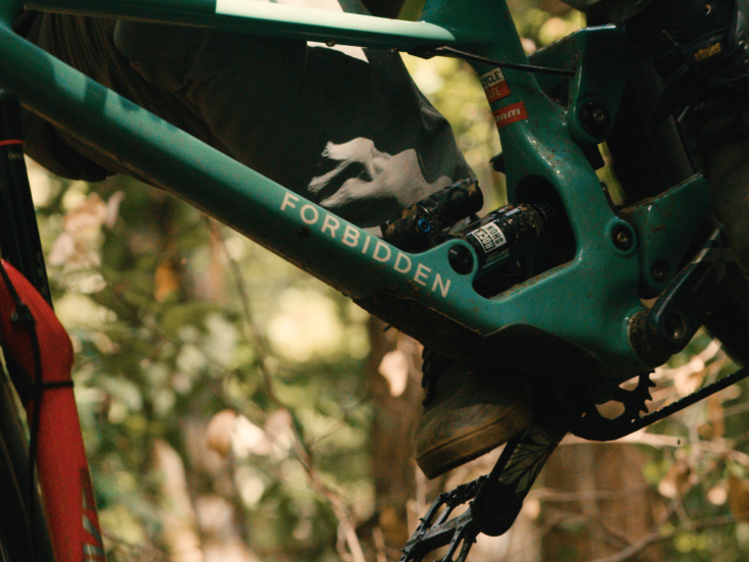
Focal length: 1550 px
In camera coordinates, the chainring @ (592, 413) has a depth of 159 cm.
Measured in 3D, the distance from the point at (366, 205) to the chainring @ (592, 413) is 31 cm.
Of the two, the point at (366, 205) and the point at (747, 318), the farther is the point at (747, 318).
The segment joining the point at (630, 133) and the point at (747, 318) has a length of 26 cm.
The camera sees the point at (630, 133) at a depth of 168 cm.
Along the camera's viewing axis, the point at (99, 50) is 156 cm out.
